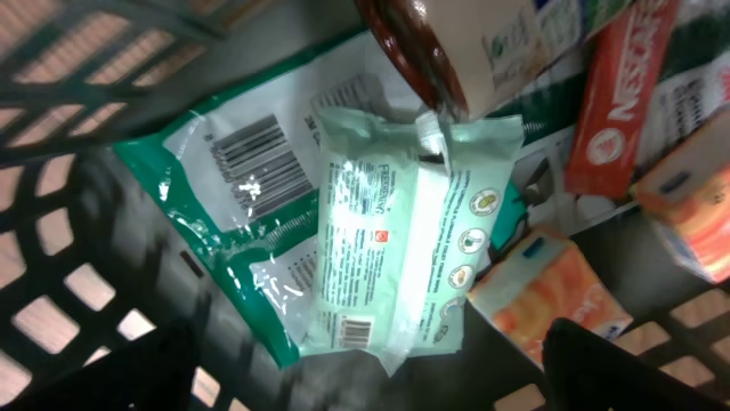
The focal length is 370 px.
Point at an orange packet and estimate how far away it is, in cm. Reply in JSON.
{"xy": [541, 287], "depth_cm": 16.4}
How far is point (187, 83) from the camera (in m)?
0.144
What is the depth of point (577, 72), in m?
0.155
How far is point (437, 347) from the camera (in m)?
0.195
